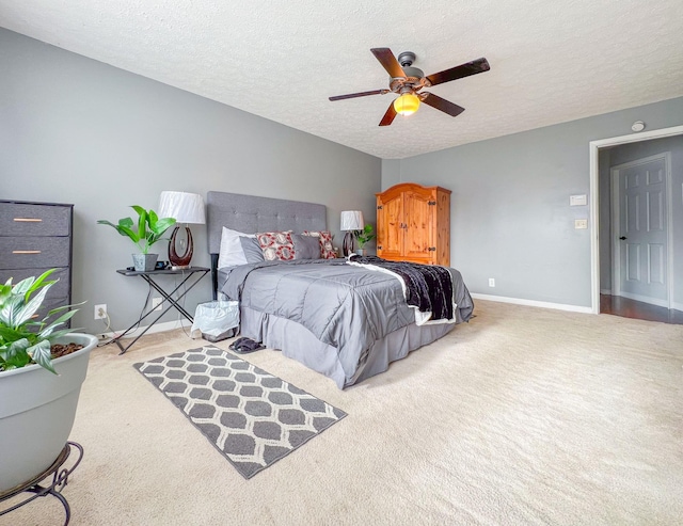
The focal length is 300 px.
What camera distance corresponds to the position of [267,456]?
1.27 m

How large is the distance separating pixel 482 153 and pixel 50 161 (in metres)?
5.08

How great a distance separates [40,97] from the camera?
7.78 ft

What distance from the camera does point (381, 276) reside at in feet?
7.48

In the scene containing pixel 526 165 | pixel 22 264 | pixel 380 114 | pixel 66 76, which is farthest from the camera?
pixel 526 165

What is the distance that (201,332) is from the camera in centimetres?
285

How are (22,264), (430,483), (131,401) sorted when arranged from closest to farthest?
(430,483)
(131,401)
(22,264)

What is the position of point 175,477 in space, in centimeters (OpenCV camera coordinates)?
(-64, 83, 117)

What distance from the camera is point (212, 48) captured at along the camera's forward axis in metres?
2.41

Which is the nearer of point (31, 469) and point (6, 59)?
point (31, 469)

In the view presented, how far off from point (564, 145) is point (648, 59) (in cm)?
142

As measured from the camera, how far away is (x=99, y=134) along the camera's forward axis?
2.64 meters

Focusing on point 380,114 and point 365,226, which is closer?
point 380,114

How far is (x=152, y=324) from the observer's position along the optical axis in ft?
9.05

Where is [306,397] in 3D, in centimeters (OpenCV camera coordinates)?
(-20, 78, 175)

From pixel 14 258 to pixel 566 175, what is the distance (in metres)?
5.58

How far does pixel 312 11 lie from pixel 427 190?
2.98 m

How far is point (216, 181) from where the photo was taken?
11.1 ft

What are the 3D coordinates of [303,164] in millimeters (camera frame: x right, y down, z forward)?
(-533, -1381, 4258)

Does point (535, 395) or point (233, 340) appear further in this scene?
point (233, 340)

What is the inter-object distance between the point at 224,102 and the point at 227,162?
2.12 feet

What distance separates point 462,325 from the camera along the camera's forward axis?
3199mm

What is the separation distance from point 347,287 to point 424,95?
1.73 meters
